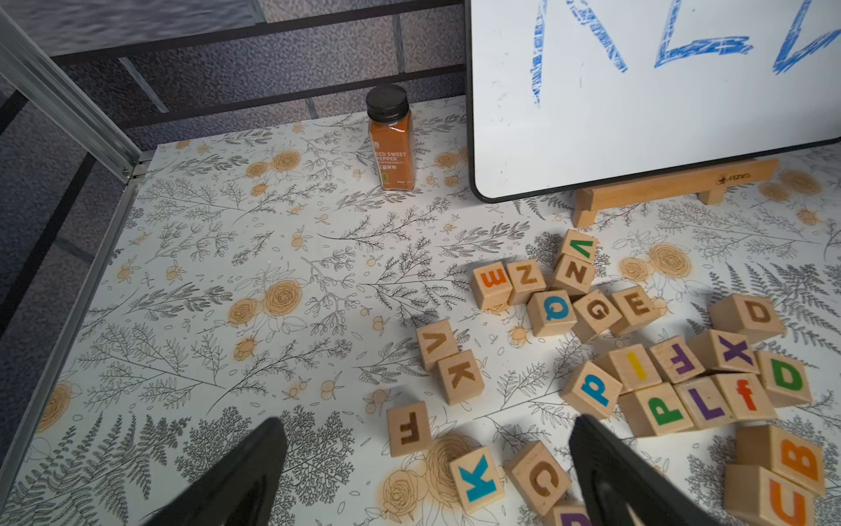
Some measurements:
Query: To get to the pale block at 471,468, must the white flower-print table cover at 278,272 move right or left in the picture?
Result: Right.
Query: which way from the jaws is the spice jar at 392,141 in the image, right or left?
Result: Left.
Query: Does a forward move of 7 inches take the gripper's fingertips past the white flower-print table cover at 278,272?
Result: No.
